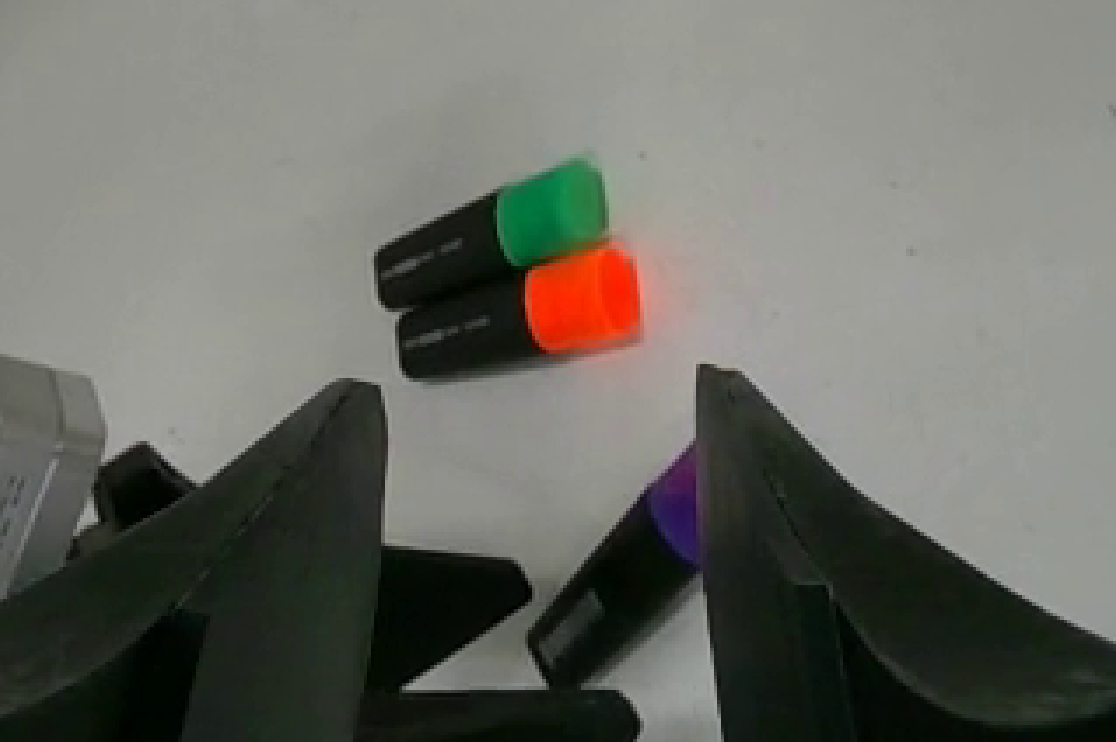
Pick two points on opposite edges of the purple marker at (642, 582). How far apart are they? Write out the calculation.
Physical span ≈ 2.7 cm
Opposite edges: (597, 546), (673, 608)
Span in the image = √((673 - 597)² + (608 - 546)²) = 98 px
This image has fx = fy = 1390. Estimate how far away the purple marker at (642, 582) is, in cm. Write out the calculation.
Depth = focal length × physical span / span in the image = 1390 × 2.7 / 98 = 38.3 cm
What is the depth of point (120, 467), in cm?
36.0
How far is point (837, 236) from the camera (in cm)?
35.8
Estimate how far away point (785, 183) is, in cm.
37.1
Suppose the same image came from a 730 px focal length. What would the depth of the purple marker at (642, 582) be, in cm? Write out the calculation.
Depth = focal length × physical span / span in the image = 730 × 2.7 / 98 = 20.1 cm
